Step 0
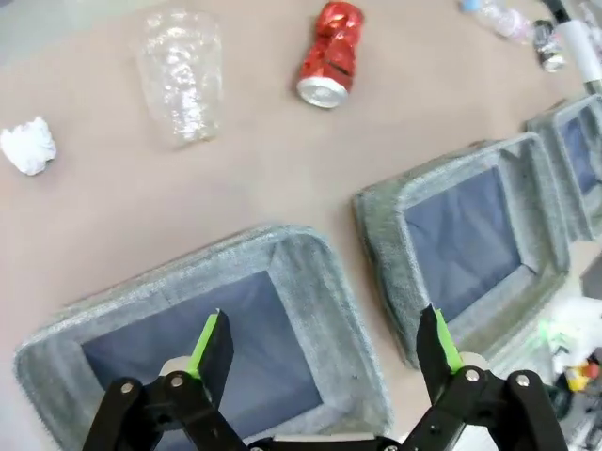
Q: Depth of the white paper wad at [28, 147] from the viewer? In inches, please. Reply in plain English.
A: Looks like 9.3 inches.
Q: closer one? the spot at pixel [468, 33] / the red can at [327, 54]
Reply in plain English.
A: The red can at [327, 54] is nearer the lens.
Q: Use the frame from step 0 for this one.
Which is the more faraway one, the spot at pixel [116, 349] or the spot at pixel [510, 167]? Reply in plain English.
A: That's the spot at pixel [510, 167].
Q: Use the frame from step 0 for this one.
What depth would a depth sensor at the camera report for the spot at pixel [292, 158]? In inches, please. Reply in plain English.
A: The depth is 13.6 inches.
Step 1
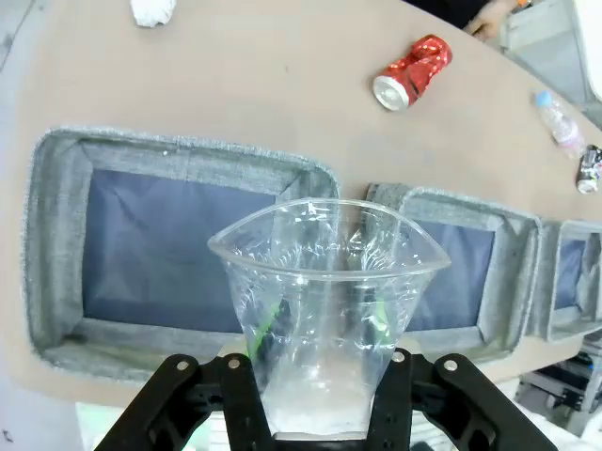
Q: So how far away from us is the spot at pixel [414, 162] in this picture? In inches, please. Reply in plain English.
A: The depth is 17.0 inches.
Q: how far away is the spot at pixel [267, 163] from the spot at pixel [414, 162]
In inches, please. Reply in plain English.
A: Straight line: 8.1 inches.
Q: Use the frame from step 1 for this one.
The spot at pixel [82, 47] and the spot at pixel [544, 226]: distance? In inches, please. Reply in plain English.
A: Approximately 28.6 inches.
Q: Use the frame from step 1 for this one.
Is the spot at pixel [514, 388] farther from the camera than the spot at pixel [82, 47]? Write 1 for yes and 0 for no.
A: 1
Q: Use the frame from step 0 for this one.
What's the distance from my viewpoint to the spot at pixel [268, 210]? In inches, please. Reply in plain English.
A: That's 13.2 inches.
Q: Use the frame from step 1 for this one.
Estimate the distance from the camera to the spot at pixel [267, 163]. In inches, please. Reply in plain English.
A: Around 13.4 inches.
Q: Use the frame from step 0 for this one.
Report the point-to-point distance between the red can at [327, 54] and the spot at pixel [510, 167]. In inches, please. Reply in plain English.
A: Looks like 12.0 inches.
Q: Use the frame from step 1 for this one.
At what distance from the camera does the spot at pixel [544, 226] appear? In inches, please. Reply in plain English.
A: Estimated at 19.3 inches.
